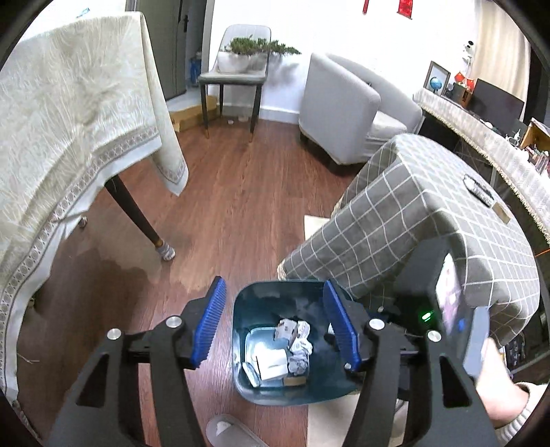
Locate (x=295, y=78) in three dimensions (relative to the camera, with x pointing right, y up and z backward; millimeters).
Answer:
(173, 1146, -1328)

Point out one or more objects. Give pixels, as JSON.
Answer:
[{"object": "teal trash bin", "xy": [248, 303]}, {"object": "beige cloth", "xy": [69, 120]}, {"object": "slipper", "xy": [230, 429]}]

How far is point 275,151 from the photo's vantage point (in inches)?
48.54

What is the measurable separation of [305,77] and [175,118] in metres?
1.02

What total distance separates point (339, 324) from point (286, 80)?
67.93 inches

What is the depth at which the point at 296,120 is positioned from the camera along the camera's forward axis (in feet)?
5.16

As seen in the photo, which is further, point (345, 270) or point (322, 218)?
point (322, 218)

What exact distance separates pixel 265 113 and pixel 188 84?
56.09 inches

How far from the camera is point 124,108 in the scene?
23.4cm

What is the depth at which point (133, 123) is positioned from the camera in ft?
0.86

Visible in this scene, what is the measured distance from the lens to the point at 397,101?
1072 mm

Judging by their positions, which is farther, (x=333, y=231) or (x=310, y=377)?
(x=310, y=377)

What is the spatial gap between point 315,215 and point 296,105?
1.10 metres

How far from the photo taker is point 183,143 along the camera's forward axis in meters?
1.20

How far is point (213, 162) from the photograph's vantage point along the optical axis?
108.6cm

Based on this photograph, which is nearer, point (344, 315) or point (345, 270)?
point (344, 315)

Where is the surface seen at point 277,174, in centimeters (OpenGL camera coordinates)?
(2.5, 27.9, -107.8)

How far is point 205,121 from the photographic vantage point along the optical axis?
3.958 ft
